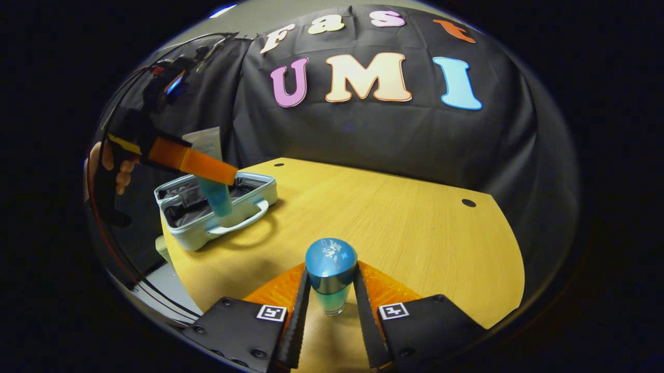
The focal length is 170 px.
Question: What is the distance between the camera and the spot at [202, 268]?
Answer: 22.9 centimetres.

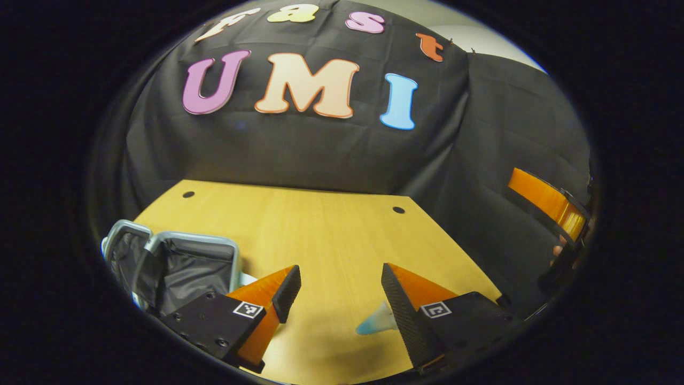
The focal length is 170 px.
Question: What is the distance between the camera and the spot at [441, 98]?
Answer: 58.1 centimetres.

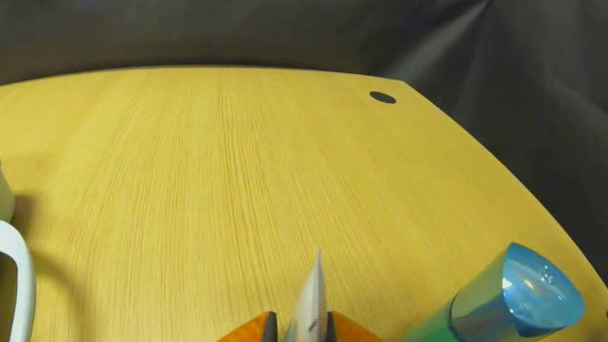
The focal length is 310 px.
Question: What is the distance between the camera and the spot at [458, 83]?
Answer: 63.4 centimetres.

